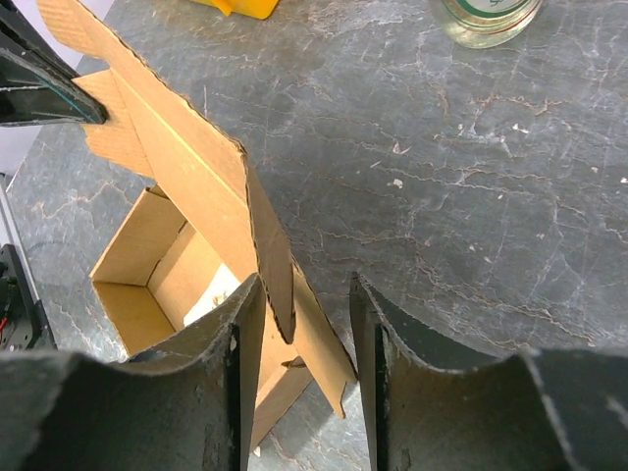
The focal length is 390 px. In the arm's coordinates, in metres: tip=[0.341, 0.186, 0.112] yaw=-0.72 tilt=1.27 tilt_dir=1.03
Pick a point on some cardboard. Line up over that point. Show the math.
Cardboard: at (151, 139)
Spot straight below the gripper: (394, 313)
Offset right in the picture ≈ -0.106 m
Offset up in the picture ≈ 0.101 m
Picture right, in the arm's axes = (cos(yaw), sin(yaw)) = (cos(-0.72), sin(-0.72)) = (0.752, -0.659)
Picture up, in the arm's axes = (-sin(yaw), cos(yaw)) = (0.659, 0.752)
Move = offset right × picture right + offset up × picture up = -0.106 × (0.752, -0.659) + 0.101 × (0.659, 0.752) = (-0.013, 0.146) m
Target = tip + move = (0.341, 0.186) + (-0.013, 0.146) = (0.328, 0.332) m
Length of the move = √((-0.013)² + 0.146²) = 0.147 m
Lined up already (within 0.02 m)? 0.147 ≥ 0.02, so no
